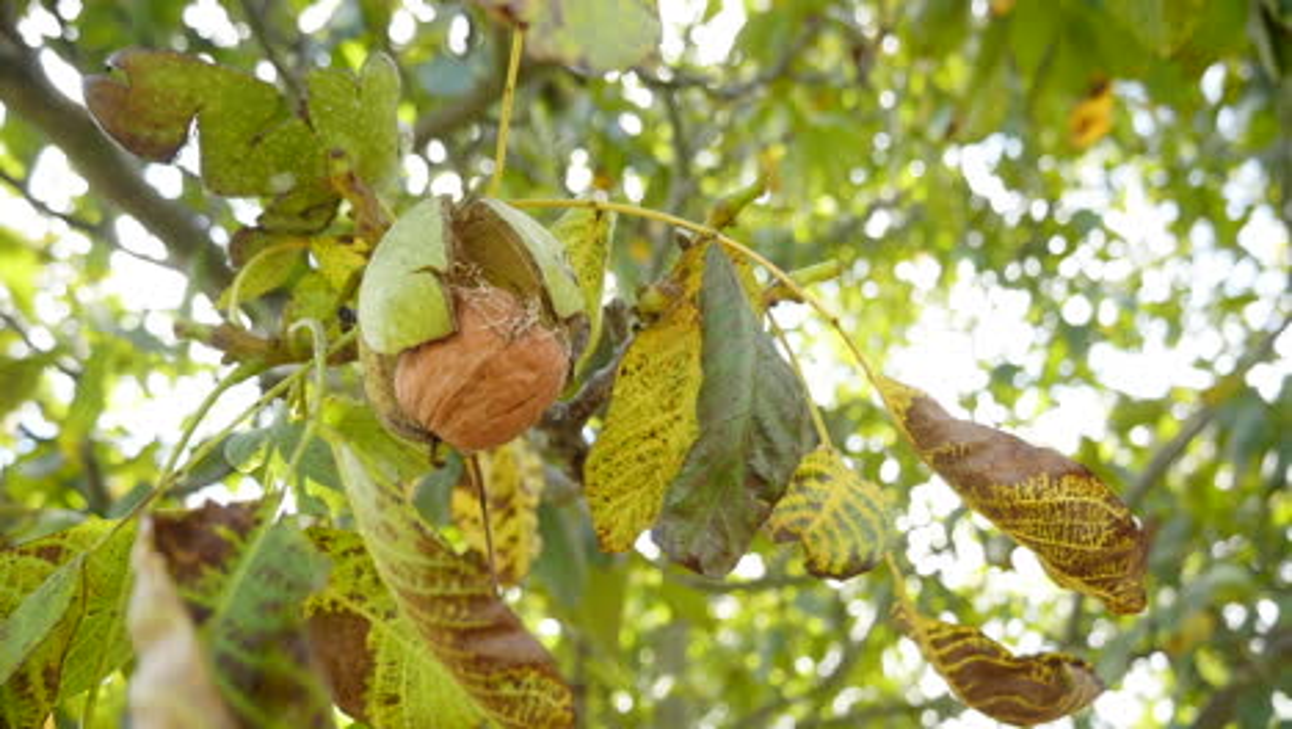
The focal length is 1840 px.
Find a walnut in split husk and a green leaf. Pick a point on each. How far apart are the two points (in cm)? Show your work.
Walnut in split husk: pixel (467, 324), depth ≈ 40.2 cm
Green leaf: pixel (732, 432), depth ≈ 42.8 cm
Difference in the image plane ≈ 6.4 cm
Depth difference = 42.8 − 40.2 = 2.6 cm
Straight-line distance = √(difference in the image plane² + depth difference²) = √(6.4² + 2.6²) = 6.9 cm
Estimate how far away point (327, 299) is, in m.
0.49
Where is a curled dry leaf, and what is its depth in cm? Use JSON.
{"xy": [1033, 498], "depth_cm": 42.7}
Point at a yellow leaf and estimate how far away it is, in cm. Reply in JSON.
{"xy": [650, 418], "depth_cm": 43.4}
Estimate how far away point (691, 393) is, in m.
0.44
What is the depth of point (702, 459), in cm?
43.0
